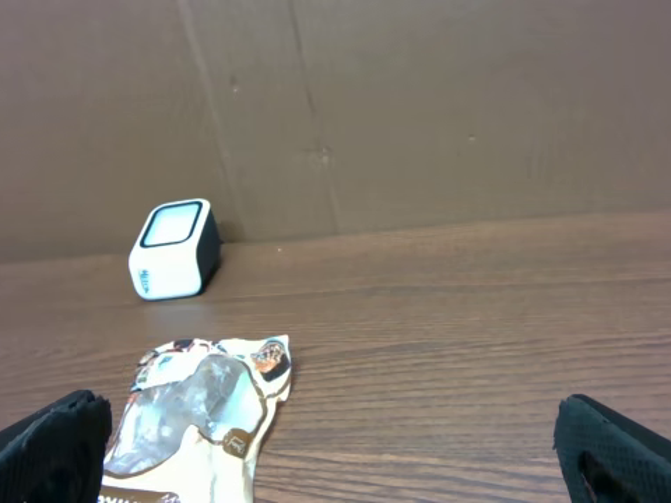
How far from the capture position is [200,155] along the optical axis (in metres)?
0.658

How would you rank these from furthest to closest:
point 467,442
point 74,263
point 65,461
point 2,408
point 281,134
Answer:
point 74,263 → point 281,134 → point 2,408 → point 467,442 → point 65,461

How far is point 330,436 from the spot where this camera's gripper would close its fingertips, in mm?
252

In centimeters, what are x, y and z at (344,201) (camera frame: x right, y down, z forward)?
(1.3, -7.0, 64.1)

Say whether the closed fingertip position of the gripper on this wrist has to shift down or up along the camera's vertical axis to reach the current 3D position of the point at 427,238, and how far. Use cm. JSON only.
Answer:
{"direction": "up", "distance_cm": 5.2}

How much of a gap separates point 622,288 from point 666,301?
36 mm

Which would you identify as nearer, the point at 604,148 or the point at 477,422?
the point at 477,422

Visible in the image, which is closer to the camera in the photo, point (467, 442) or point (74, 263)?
point (467, 442)

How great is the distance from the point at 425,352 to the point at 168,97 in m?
0.491

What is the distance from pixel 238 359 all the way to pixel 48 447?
31.6cm

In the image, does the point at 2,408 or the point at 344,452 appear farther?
the point at 2,408

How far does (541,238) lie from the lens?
0.536 m

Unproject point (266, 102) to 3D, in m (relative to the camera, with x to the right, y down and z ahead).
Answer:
(-0.091, -0.197, 0.600)

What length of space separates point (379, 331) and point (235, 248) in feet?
1.088

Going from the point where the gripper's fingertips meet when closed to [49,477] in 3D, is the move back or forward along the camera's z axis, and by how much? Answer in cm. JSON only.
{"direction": "back", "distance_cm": 1.7}

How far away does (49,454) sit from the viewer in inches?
3.00

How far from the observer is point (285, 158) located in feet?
2.068

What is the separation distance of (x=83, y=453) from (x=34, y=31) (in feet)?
2.443

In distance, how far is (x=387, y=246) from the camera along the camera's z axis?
0.590 metres

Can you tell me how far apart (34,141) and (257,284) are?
0.468 m

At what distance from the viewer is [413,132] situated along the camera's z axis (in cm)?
57.7

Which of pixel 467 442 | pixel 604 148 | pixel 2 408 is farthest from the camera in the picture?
pixel 604 148

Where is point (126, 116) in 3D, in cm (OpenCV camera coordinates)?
(-30.3, -19.6, 65.7)

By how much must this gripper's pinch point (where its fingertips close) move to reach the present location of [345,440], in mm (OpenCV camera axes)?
(7, 100, 226)

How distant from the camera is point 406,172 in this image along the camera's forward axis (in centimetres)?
60.3

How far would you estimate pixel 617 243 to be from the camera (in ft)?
1.609

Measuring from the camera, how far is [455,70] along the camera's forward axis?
533mm
